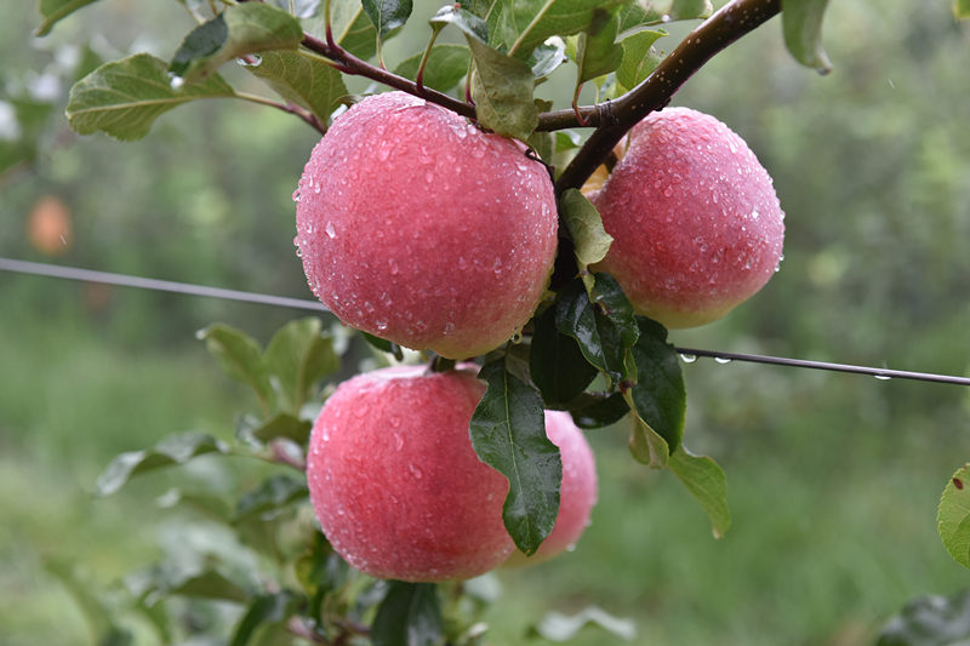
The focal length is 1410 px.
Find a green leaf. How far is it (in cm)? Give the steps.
Location: (519, 455)
Edges: (495, 362), (538, 544)
Apparent size = √((538 - 495)² + (544 - 362)²) = 187 px
Actual size ≈ 6.1 cm
Distance from the camera = focal length · actual size / apparent size = 1410 · 6.1 / 187 = 46.0 cm
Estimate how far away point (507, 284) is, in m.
0.437
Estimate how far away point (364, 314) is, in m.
0.441
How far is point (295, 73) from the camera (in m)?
0.477
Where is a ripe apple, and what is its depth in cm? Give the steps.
Location: (426, 226)
Edges: (317, 146), (532, 310)
Apparent size = √((532 - 317)² + (310 - 146)²) = 270 px
Actual size ≈ 8.4 cm
Distance from the camera = focal length · actual size / apparent size = 1410 · 8.4 / 270 = 43.9 cm
